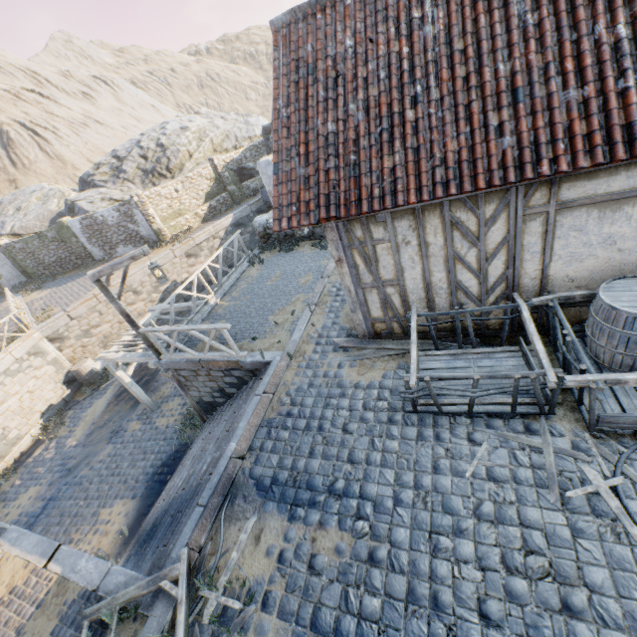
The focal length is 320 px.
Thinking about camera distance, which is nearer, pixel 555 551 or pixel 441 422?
pixel 555 551

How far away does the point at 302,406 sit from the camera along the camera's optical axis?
20.7 feet

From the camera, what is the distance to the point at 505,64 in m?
4.52

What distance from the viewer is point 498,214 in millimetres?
4750

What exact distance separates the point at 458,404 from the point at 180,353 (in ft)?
23.6

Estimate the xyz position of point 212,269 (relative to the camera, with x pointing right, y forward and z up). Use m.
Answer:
(-6.78, 20.36, 3.15)

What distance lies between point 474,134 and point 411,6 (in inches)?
102

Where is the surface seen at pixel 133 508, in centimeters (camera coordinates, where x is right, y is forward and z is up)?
(-556, 959, -571)

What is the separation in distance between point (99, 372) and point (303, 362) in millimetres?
14010

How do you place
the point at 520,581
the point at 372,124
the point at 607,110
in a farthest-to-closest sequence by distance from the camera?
the point at 372,124 > the point at 607,110 > the point at 520,581

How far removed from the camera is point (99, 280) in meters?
7.80

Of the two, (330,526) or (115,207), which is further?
(115,207)

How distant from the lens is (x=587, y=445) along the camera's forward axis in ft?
13.9

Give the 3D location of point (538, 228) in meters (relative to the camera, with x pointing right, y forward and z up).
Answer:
(3.28, 4.74, 1.34)

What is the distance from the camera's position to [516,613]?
3262 millimetres

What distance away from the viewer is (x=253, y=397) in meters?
6.89

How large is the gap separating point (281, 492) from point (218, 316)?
6.63 m

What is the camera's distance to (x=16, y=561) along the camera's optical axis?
221 inches

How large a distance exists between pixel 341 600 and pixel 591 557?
2.78 meters

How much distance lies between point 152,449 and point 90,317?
897 centimetres

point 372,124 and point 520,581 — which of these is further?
point 372,124

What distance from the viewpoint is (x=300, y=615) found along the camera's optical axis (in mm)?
3789

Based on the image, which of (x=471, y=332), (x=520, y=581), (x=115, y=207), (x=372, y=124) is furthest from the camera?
(x=115, y=207)
